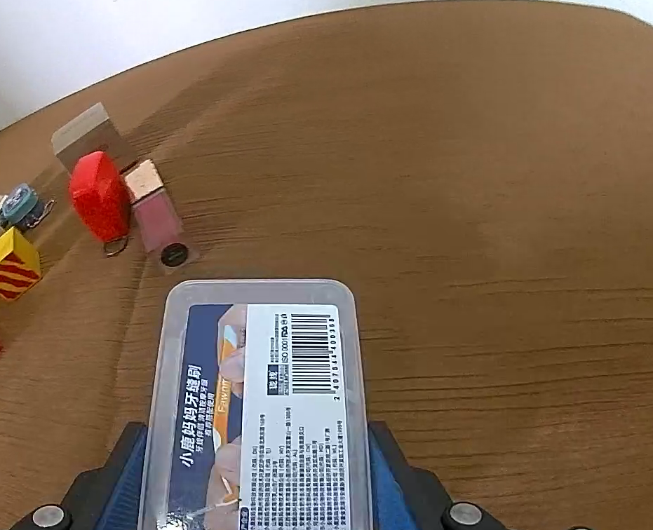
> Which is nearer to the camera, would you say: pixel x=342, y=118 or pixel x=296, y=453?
pixel x=296, y=453
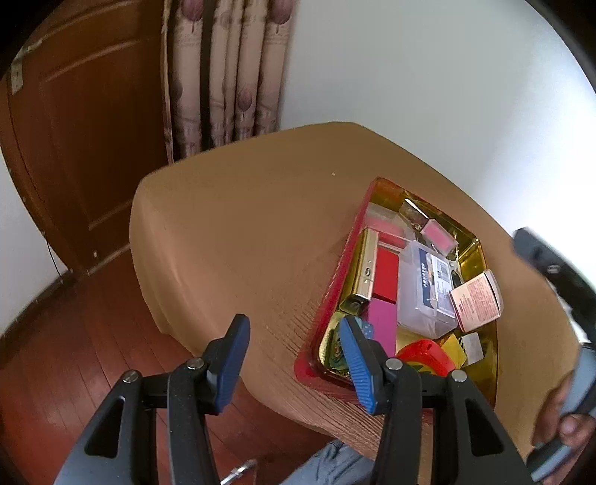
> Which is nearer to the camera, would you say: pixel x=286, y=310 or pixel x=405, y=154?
pixel x=286, y=310
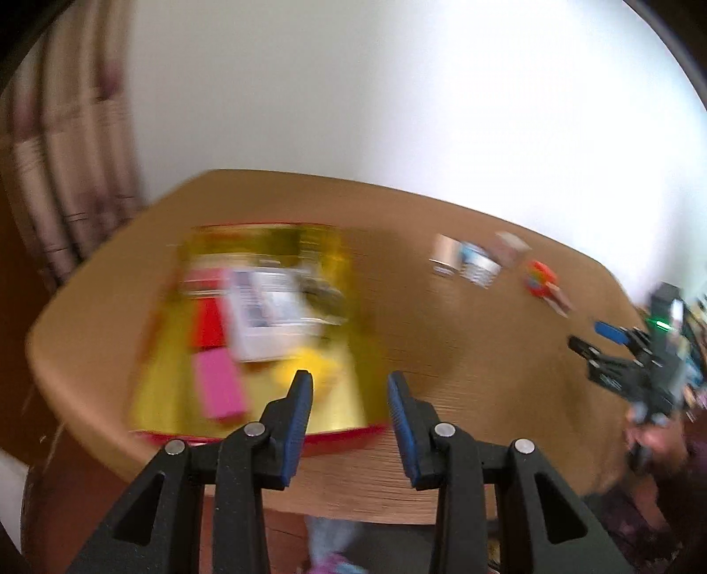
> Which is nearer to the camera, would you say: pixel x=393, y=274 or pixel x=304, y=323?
pixel x=304, y=323
